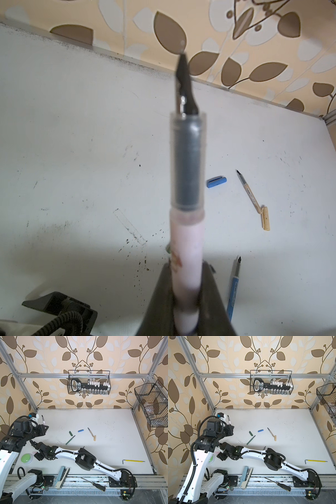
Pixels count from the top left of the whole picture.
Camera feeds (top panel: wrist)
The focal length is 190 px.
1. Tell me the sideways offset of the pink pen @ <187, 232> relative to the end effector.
0.001 metres to the right
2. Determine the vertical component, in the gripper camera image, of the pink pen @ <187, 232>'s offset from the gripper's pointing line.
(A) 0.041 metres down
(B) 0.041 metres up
(B)
